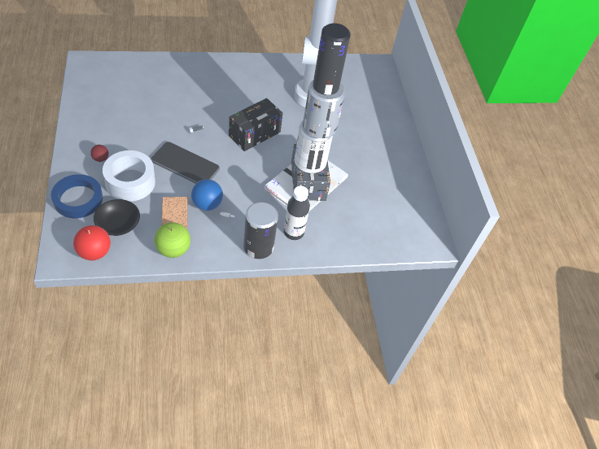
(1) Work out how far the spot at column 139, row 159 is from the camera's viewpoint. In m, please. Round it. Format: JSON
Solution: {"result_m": 1.4}
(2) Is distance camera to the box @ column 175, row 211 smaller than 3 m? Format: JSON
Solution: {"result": true}
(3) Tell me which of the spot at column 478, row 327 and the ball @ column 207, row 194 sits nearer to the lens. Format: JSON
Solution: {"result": "ball @ column 207, row 194"}
